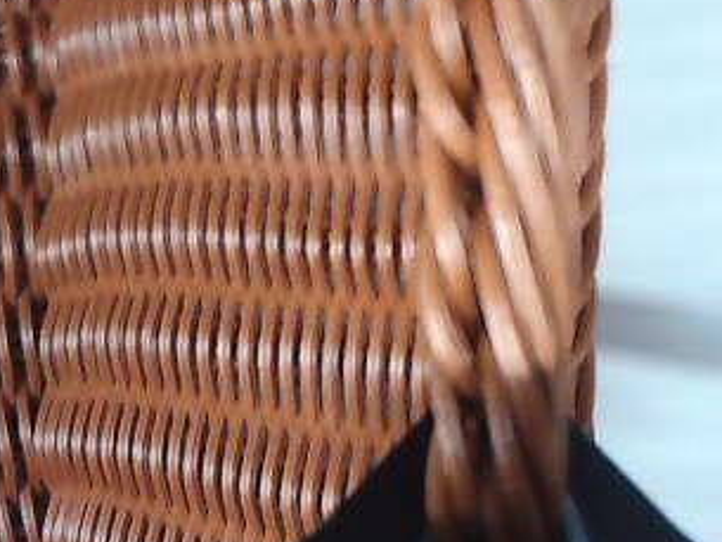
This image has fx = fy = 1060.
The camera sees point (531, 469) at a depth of 10.0 centimeters.
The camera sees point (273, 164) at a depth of 20.6 centimeters.
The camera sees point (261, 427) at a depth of 20.5 centimeters.
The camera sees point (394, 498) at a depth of 10.5 centimeters.
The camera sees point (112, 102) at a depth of 23.8 centimeters.
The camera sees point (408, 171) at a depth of 18.5 centimeters.
